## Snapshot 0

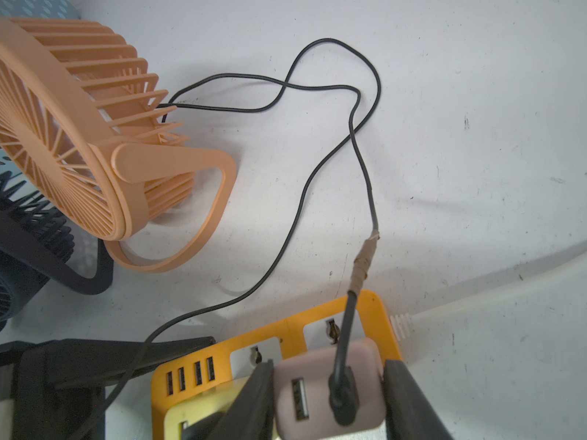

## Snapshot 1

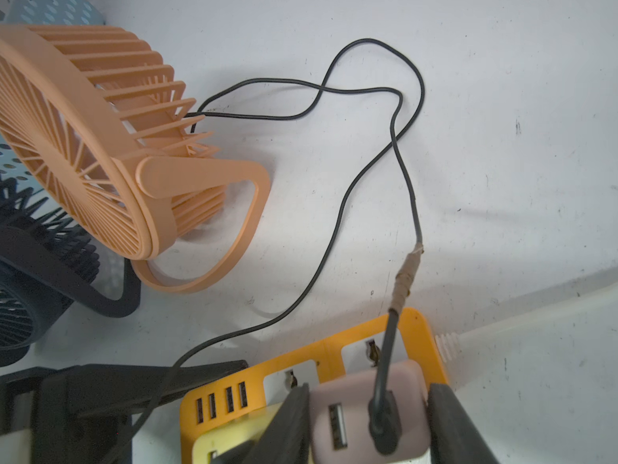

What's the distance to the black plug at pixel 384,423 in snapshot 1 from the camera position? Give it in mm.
71
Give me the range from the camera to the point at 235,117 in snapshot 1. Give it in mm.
269
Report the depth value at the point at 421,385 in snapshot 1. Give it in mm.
78
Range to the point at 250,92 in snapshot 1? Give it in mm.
274
